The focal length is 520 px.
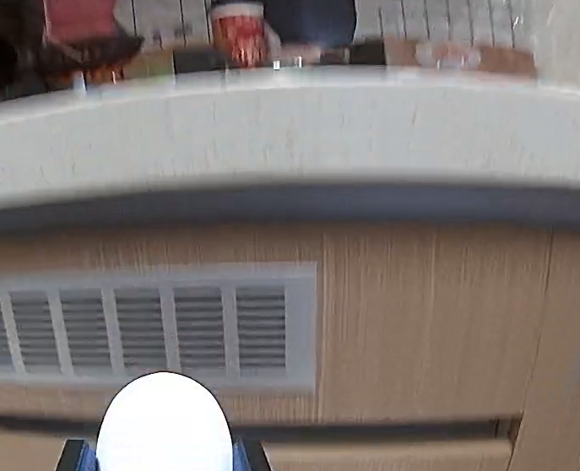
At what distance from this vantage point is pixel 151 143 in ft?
0.866

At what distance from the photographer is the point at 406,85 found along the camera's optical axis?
259mm

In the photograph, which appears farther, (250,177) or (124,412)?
(250,177)

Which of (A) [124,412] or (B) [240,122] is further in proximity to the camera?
(B) [240,122]

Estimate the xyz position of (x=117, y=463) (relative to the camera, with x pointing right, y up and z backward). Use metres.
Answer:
(-0.039, -0.053, -0.108)

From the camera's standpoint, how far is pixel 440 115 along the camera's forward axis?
26.2cm

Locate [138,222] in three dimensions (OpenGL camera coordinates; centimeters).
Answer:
(-8.9, 0.9, -29.9)

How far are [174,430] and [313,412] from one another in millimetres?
224

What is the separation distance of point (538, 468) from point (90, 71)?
843 millimetres

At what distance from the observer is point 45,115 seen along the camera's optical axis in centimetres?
25.8

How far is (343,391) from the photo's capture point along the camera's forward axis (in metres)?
0.323

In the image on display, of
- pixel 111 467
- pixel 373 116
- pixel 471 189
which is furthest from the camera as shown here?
pixel 471 189

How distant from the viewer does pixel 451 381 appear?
0.321 m

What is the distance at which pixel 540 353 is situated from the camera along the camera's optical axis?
31.8 centimetres

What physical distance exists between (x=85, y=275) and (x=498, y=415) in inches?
11.56

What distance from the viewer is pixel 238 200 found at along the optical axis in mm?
297

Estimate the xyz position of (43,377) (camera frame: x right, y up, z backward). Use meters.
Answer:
(-0.168, -0.097, -0.319)

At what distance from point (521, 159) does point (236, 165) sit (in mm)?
156

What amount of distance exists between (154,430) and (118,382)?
0.225 m

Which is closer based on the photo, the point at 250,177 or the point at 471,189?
the point at 250,177

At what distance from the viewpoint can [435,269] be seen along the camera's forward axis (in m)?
0.306

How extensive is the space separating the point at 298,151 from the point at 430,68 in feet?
2.151

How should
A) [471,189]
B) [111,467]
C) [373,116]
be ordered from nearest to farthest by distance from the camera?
[111,467] < [373,116] < [471,189]
